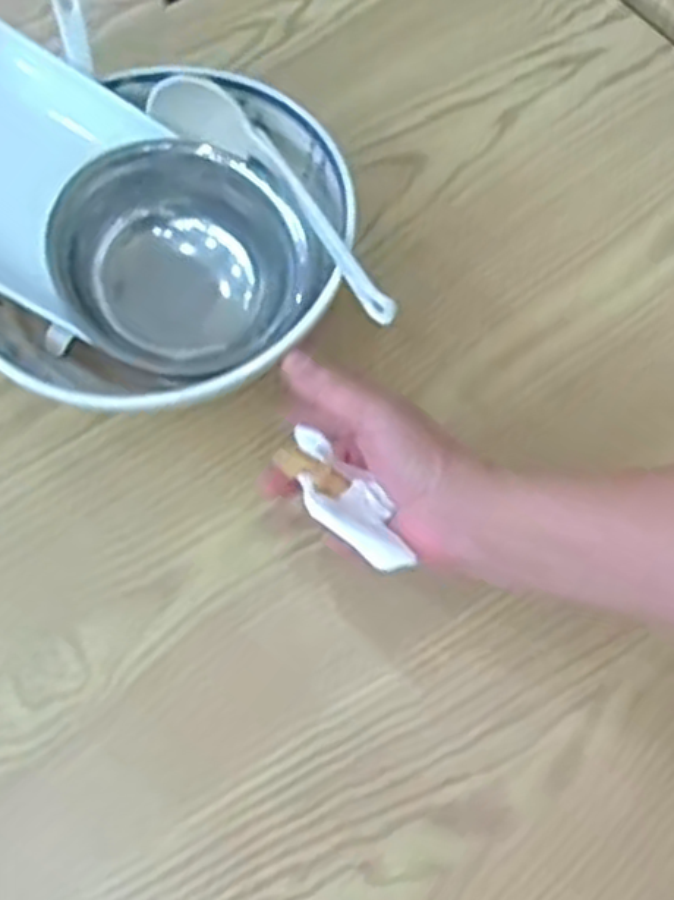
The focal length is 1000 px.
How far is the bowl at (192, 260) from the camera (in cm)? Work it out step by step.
Edges: (46, 258), (307, 258)
Physical span across the view ~ 13.9 cm
Span in the image = 307 - 46 = 261 px
Depth = focal length * physical span / span in the image = 1000 * 13.9 / 261 = 53.3 cm
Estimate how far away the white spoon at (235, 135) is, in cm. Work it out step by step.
Edges: (153, 87), (397, 310)
Physical span across the view ~ 17.7 cm
Span in the image = sqrt((397 - 153)**2 + (310 - 87)**2) = 331 px
Depth = focal length * physical span / span in the image = 1000 * 17.7 / 331 = 53.5 cm
